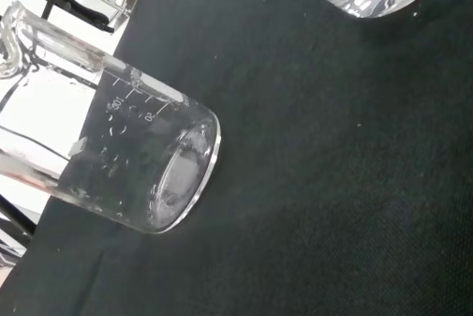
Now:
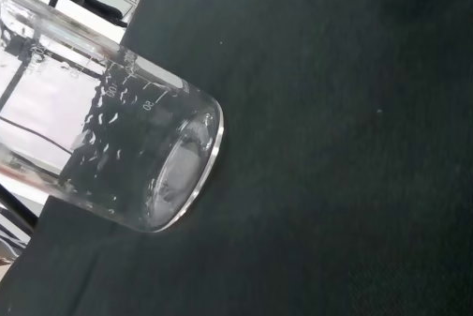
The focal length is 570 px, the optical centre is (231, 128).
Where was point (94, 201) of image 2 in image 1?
[103, 205]
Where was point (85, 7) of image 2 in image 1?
[72, 13]
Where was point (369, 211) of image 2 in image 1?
[351, 210]
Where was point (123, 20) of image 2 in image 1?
[109, 25]
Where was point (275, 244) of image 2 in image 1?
[271, 240]
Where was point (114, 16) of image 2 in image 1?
[101, 21]
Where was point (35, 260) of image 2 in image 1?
[37, 262]
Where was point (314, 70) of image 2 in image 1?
[302, 86]
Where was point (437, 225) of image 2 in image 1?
[406, 221]
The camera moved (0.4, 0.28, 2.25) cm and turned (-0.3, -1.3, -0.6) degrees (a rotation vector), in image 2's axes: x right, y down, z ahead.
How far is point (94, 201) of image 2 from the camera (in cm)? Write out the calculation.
Match in image 1: (103, 205)
Lens distortion: small
With the camera's turn undone = (103, 205) rotated by (0.3, 1.3, 0.6) degrees = (116, 200)
Disparity in x = 116 - 94 = 22 px
Pixels from centre = 116 - 231 = -115 px
Depth = (focal length · move right - pixels from centre · move ahead) / disparity = (570 · 0.4 - (-115) · 2.25) / 22 = (228 - (-258.75)) / 22 = 486.75 / 22 = 22.1 cm
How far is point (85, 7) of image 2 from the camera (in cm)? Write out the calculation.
Match in image 1: (72, 13)
Lens distortion: small
With the camera's turn undone = (72, 13) rotated by (0.3, 1.3, 0.6) degrees = (87, 9)
Disparity in x = 87 - 85 = 2 px, too small to triangulate
Estimated depth ≈ 337.9 cm
